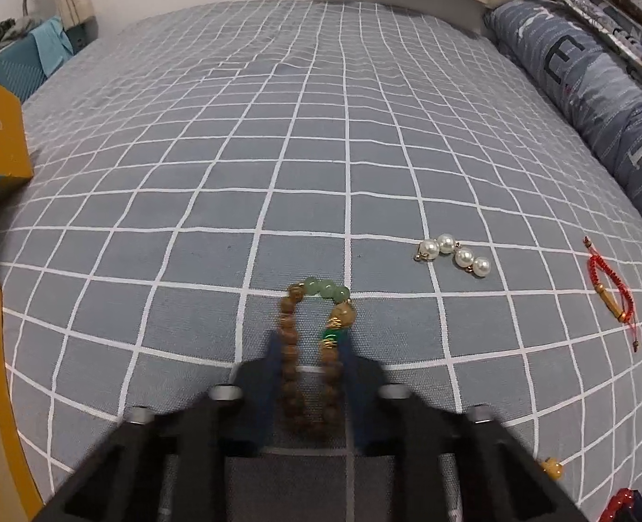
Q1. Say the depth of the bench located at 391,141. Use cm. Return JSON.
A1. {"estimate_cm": null}

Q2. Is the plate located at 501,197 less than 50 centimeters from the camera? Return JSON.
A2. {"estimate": null}

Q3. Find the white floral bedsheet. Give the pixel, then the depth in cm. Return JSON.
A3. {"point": null, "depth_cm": null}

Q4. Where in the image can you see the grey checked bedsheet? Return JSON.
A4. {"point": [264, 130]}

Q5. Is the surface at 257,177 located more distant from the camera compared to the surface at 322,352? Return JSON.
A5. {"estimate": true}

Q6. From the camera, how far is the surface at 82,353? Use cm. Return JSON.
A6. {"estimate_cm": 10.3}

